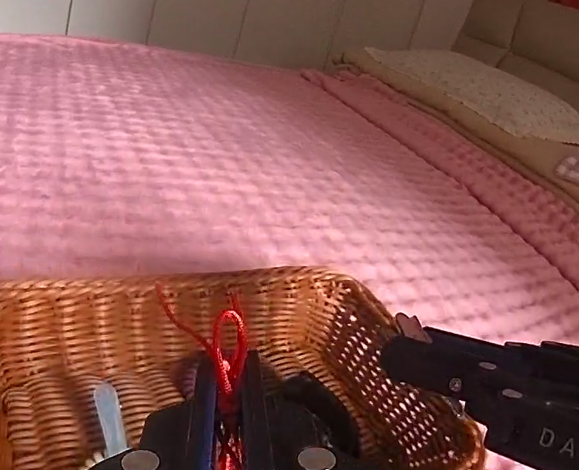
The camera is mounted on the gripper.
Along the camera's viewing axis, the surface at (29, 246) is 14 in out.
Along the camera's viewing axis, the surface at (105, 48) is 42 in out.
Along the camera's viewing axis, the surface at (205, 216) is 19 in out.
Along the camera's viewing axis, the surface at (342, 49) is 89 in out.
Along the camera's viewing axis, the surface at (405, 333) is 9 in out.
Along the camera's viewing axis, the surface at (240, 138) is 29 in out.
